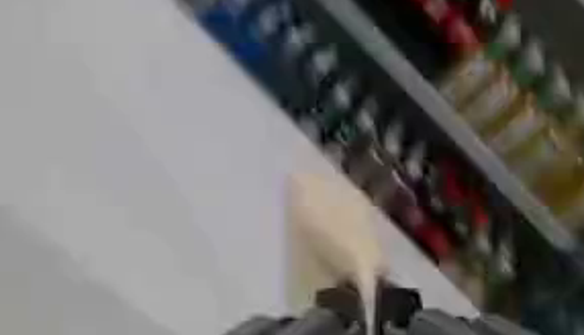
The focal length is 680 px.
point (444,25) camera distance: 1.3 metres
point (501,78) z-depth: 1.3 metres
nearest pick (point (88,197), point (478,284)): Point (88,197)
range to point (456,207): 1.4 metres
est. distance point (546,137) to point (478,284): 0.4 metres
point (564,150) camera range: 1.3 metres
